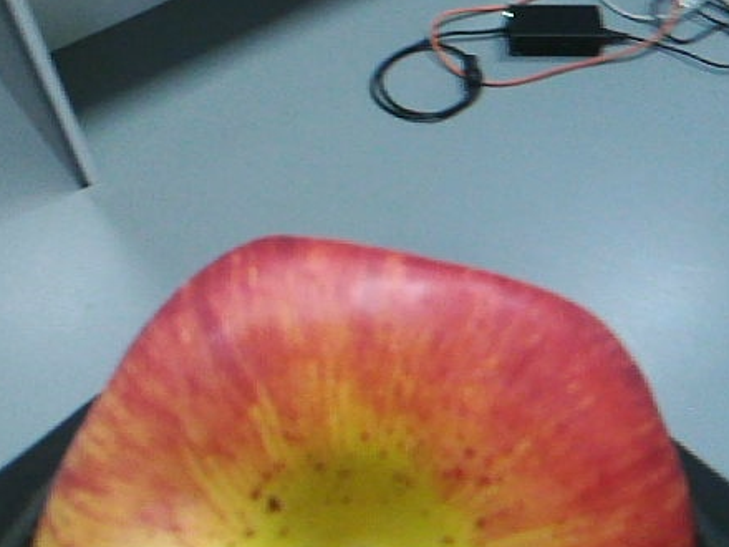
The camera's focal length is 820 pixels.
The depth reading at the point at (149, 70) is 4.8 feet.
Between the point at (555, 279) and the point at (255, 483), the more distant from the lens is the point at (555, 279).
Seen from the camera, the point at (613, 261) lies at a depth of 4.3 feet.
